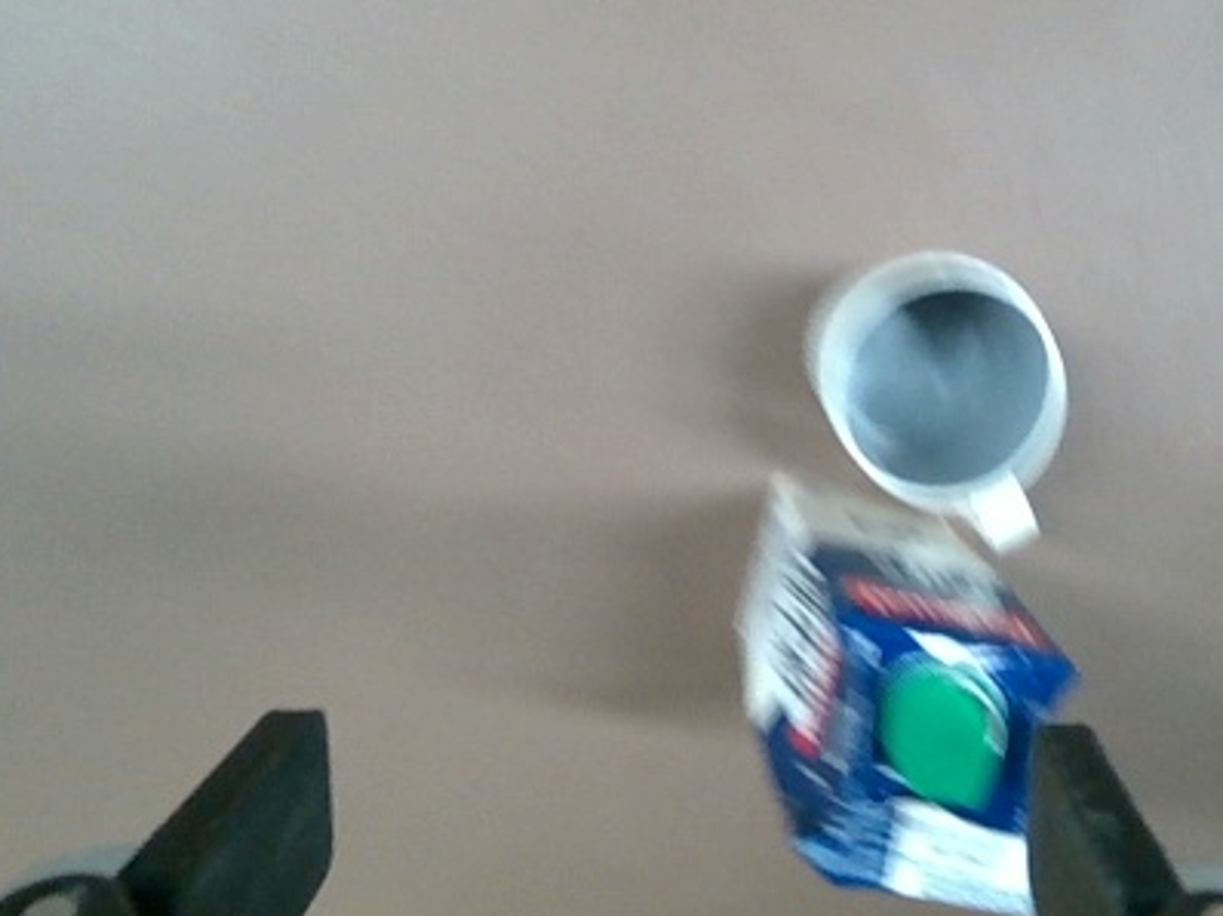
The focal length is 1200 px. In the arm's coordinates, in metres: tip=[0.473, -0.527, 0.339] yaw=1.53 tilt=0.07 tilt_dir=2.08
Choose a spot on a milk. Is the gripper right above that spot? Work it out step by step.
Milk: pixel (904, 720)
Spot straight below the gripper: (685, 443)
Offset right in the picture ≈ 0.056 m
Offset up in the picture ≈ -0.045 m
Picture right, in the arm's axes = (cos(yaw), sin(yaw)) = (cos(1.53), sin(1.53)) = (0.041, 0.999)
Picture up, in the arm's axes = (-sin(yaw), cos(yaw)) = (-0.999, 0.041)
Move = offset right × picture right + offset up × picture up = 0.056 × (0.041, 0.999) + (-0.045) × (-0.999, 0.041) = (0.047, 0.054) m
Target = tip + move = (0.473, -0.527) + (0.047, 0.054) = (0.520, -0.473) m
Distance to move = √(0.047² + 0.054²) = 0.072 m
Lined up (within 0.02 m)? 0.072 ≥ 0.02, so no
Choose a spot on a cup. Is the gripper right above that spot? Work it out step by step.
Cup: pixel (935, 379)
Spot straight below the gripper: (685, 443)
Offset right in the picture ≈ 0.106 m
Offset up in the picture ≈ 0.024 m
Picture right, in the arm's axes = (cos(yaw), sin(yaw)) = (cos(1.53), sin(1.53)) = (0.041, 0.999)
Picture up, in the arm's axes = (-sin(yaw), cos(yaw)) = (-0.999, 0.041)
Move = offset right × picture right + offset up × picture up = 0.106 × (0.041, 0.999) + 0.024 × (-0.999, 0.041) = (-0.020, 0.107) m
Target = tip + move = (0.473, -0.527) + (-0.020, 0.107) = (0.453, -0.420) m
Distance to move = √((-0.020)² + 0.107²) = 0.109 m
Lined up (within 0.02 m)? 0.109 ≥ 0.02, so no
